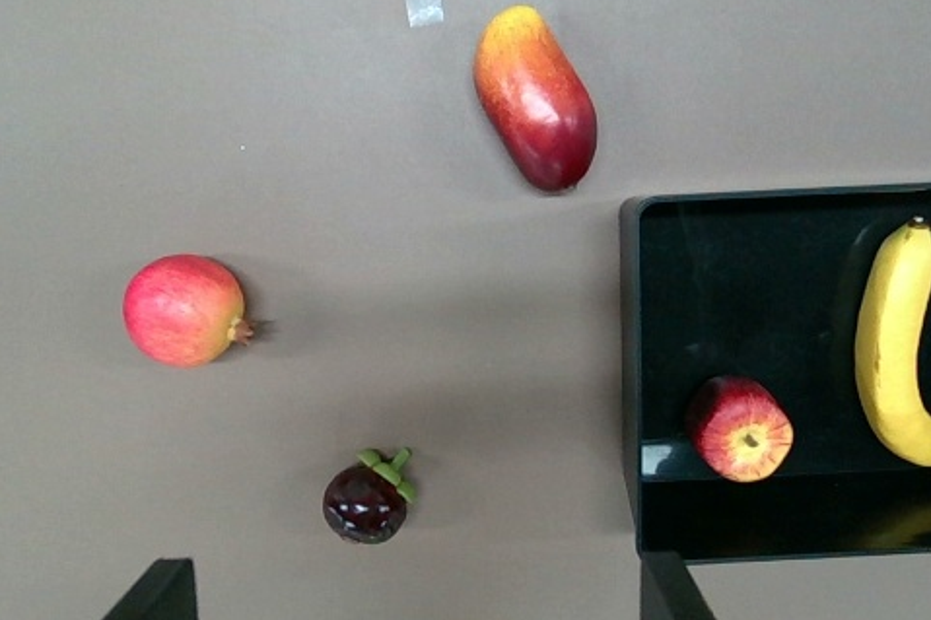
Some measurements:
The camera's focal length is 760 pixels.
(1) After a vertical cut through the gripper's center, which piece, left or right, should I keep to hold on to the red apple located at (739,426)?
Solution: Right.
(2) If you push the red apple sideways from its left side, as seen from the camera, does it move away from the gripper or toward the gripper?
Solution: Away from the gripper.
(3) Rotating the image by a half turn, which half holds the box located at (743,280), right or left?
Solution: Left.
